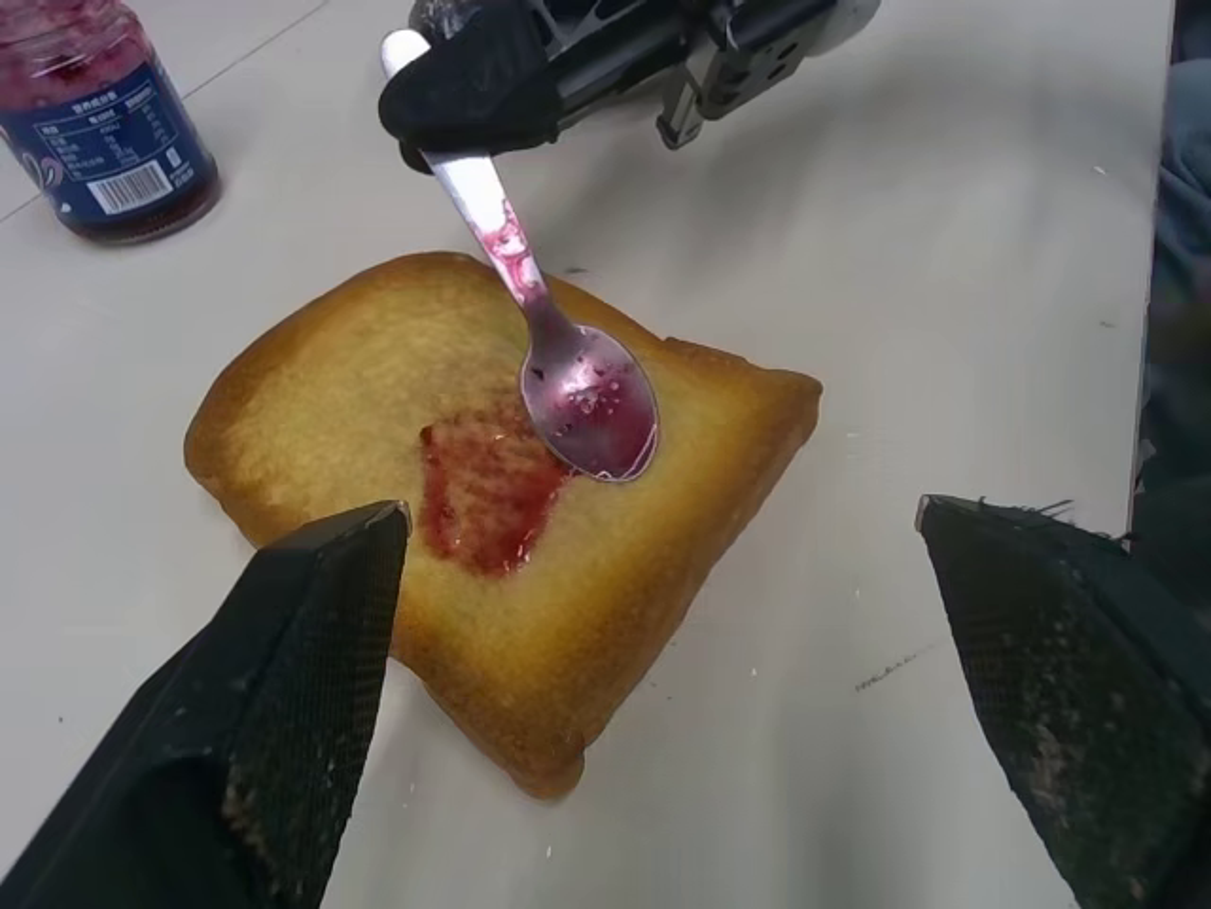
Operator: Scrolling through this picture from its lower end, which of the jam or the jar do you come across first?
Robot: the jam
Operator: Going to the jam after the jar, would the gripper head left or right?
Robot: right
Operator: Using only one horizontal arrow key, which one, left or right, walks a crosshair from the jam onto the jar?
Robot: left
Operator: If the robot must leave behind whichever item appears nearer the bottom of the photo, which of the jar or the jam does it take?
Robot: the jar
